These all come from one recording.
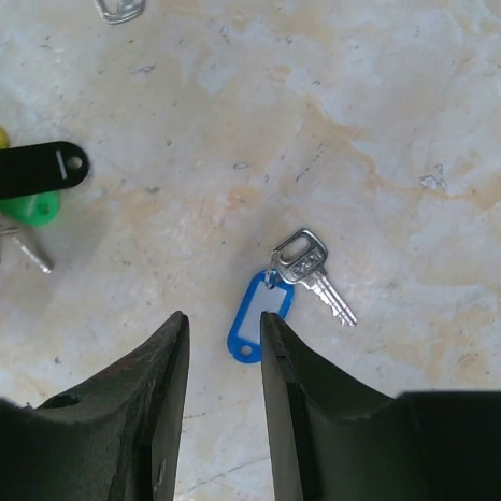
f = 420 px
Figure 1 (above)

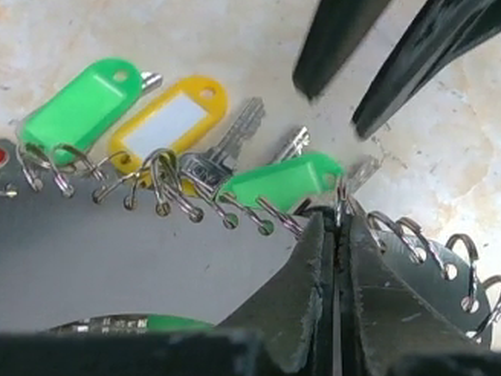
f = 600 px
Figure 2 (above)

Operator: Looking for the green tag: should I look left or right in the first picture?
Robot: Left
